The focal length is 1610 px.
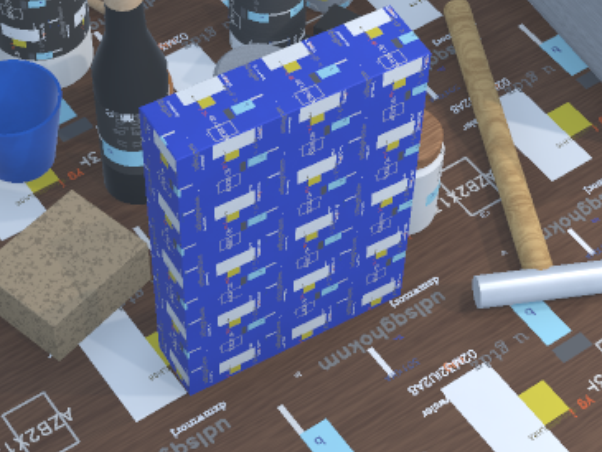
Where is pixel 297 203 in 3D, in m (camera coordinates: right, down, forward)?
(-0.002, -0.016, 1.129)

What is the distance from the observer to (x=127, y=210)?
1.354m

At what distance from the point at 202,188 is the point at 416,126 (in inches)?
6.86

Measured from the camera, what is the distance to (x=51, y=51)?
1397 millimetres

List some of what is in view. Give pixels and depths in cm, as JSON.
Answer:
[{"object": "box", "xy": [65, 274], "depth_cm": 125.1}, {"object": "bottle", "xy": [126, 83], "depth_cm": 124.3}]

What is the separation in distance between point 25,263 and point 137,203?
0.443 ft

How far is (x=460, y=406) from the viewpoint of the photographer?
49.03 inches

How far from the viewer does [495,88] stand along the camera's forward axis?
1422 mm

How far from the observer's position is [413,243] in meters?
1.340

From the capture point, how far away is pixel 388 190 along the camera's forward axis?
1180 millimetres

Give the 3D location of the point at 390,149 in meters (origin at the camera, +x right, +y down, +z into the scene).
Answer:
(0.063, -0.054, 1.141)

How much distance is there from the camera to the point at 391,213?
120.6cm

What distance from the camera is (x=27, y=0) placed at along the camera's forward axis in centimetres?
134.4
